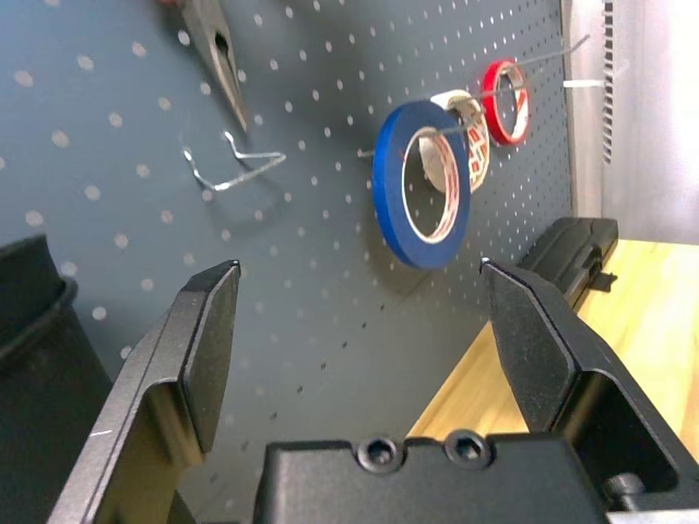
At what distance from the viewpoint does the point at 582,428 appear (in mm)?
86

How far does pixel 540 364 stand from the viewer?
0.094 metres

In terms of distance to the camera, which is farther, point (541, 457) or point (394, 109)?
point (394, 109)

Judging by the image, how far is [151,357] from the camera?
0.272 ft

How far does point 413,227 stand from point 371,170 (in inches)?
2.03

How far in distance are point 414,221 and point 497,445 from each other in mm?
298

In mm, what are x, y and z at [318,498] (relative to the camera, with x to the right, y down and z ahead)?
(-4, 30, 55)

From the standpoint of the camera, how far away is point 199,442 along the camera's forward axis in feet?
0.294

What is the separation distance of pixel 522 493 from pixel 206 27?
21.4cm

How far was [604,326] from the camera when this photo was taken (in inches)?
18.58

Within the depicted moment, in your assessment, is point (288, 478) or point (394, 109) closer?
point (288, 478)

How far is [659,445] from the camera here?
0.067m

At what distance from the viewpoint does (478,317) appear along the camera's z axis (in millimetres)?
472

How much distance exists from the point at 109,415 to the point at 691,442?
0.422 m

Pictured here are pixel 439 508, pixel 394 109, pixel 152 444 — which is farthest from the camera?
pixel 394 109

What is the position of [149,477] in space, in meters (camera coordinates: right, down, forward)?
(-0.036, 0.038, 0.076)

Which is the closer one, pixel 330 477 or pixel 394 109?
pixel 330 477

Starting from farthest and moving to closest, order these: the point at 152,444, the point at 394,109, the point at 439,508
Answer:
the point at 394,109 → the point at 152,444 → the point at 439,508

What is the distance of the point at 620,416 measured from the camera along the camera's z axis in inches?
2.98

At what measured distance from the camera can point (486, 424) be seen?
38.8cm

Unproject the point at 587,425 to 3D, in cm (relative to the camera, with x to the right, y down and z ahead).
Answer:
(4.7, 3.2, 8.5)

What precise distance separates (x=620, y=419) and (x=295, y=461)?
2.28 inches
